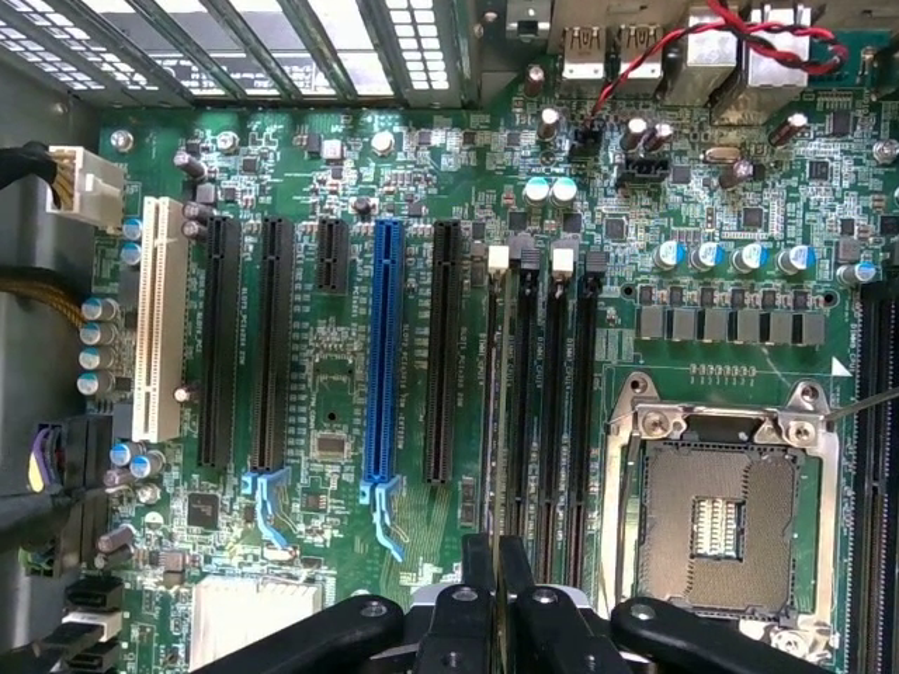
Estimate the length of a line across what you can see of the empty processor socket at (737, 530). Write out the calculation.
Actual size: about 4.8 cm
Opposite edges: (644, 525), (789, 533)
Size in pixels = sqrt((789 - 644)^2 + (533 - 525)^2) = 145 px
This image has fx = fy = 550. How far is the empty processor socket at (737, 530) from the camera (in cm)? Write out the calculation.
Distance from the camera = focal length * actual size / size in pixels = 550 * 4.8 / 145 = 18.2 cm
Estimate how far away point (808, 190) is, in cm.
18.6
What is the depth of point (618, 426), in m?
0.189
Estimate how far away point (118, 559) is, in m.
0.202
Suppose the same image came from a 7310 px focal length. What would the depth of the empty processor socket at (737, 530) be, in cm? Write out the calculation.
Distance from the camera = focal length * actual size / size in pixels = 7310 * 4.8 / 145 = 242.0 cm
